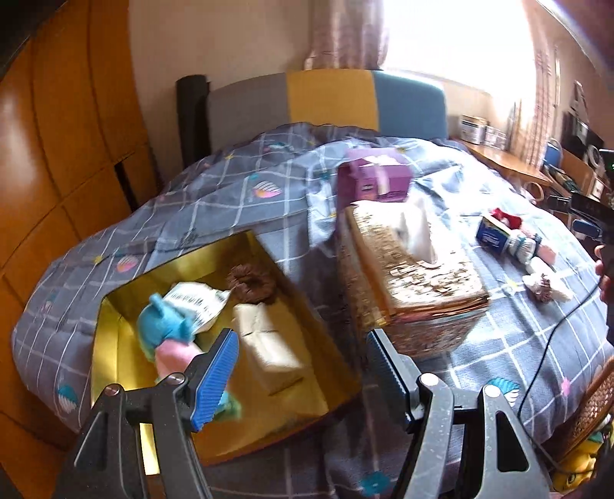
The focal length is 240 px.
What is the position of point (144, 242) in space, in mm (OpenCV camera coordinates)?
(-340, -55, 424)

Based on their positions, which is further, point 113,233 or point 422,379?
point 113,233

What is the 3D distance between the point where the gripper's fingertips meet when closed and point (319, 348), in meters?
0.129

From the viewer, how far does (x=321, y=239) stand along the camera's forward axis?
0.373m

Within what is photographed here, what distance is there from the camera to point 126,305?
0.301 meters

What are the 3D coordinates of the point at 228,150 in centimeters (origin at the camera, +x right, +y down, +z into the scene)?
(-31.4, -50.2, 88.5)

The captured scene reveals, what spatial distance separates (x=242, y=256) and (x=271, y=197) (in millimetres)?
226

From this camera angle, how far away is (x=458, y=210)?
17.87 inches

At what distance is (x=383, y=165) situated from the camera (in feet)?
0.977

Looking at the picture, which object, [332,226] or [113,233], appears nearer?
[332,226]

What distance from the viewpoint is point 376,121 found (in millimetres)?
838

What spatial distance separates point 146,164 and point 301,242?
4.102ft

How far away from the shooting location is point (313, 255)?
0.346 metres

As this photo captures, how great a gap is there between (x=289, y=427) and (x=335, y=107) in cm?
105.3

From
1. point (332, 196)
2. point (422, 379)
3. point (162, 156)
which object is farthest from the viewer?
point (162, 156)

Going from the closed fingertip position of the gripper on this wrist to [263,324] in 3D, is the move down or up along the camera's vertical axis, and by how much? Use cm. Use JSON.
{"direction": "down", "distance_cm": 2.8}

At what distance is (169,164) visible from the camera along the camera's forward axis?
1.196 meters

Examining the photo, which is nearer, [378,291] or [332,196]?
[378,291]

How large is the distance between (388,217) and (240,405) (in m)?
0.253

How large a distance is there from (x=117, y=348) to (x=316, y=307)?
305 mm

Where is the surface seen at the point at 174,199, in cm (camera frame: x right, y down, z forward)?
(-36.2, -19.3, 58.1)

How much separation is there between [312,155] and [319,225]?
12.90 inches

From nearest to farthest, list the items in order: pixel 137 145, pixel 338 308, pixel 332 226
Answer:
1. pixel 338 308
2. pixel 332 226
3. pixel 137 145

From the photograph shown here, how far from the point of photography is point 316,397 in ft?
0.685

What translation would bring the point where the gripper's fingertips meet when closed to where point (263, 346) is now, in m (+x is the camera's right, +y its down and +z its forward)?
(-0.037, 0.041, 0.085)

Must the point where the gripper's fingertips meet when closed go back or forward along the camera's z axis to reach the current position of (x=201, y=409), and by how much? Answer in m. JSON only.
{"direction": "back", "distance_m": 0.065}

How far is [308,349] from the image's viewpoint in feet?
0.819
